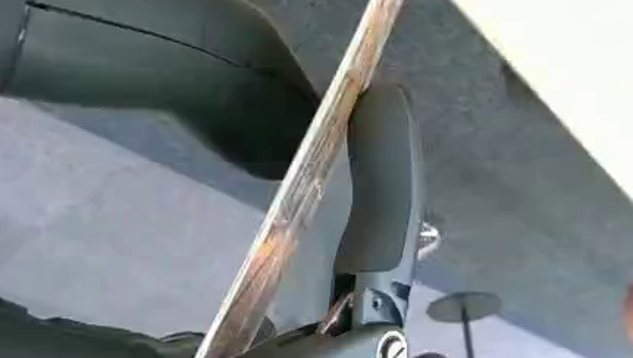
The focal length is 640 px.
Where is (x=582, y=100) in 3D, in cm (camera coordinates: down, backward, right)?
(-4.0, -32.4, 13.6)

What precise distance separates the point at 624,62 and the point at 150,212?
162.5 centimetres

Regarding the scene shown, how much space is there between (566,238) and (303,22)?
1.225 m

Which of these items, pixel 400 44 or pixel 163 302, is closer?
pixel 400 44

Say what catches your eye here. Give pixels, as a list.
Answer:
- card (312, 157)

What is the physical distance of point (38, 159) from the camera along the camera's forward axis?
1573mm

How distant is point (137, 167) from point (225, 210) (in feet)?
0.963

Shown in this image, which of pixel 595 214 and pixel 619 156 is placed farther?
pixel 595 214

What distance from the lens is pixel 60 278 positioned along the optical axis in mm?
2113

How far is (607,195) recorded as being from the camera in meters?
1.810

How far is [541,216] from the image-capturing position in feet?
6.200

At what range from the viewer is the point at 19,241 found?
6.249 ft

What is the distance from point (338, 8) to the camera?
4.008 ft

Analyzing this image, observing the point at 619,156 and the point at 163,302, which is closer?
the point at 619,156

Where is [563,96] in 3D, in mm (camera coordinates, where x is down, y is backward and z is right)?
(-42, -321, 124)

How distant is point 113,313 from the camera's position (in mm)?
2382

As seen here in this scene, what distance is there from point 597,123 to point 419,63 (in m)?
1.034

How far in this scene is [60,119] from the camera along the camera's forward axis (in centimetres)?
145.3
